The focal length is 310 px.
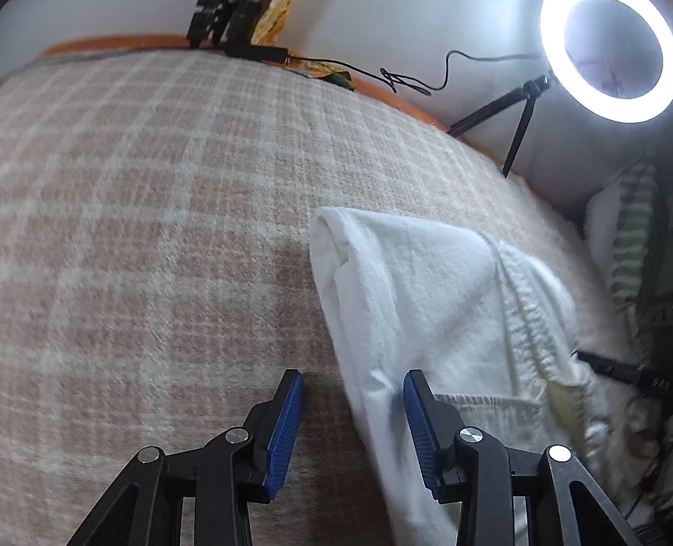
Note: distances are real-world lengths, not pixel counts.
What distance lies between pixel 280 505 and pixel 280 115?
0.252 metres

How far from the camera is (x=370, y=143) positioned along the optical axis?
257mm

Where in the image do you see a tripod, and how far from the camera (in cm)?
(522,128), 37.8 cm

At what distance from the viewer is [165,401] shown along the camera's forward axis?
3.50 inches

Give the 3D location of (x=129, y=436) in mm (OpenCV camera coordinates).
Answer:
(-75, 56, 77)

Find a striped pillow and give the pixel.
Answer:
[628,238]

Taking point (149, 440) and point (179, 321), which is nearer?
point (149, 440)

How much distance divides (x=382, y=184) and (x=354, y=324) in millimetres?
141

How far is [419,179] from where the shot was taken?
0.263m

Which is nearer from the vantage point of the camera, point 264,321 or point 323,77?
point 264,321

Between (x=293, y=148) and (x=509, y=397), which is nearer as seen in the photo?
(x=509, y=397)

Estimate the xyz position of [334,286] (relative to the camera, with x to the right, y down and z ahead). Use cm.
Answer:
(-0.1, 0.6, 13.3)

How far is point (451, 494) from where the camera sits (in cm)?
5.8

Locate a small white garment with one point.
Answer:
(439,317)

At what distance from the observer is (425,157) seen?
0.301 metres

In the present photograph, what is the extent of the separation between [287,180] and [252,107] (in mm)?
92

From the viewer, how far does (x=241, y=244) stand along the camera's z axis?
0.457 feet

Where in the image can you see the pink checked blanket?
(137,228)

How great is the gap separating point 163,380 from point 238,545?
2.81 inches

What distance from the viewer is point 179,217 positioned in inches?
5.16

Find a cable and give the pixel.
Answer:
(417, 83)

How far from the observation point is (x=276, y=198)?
166 mm
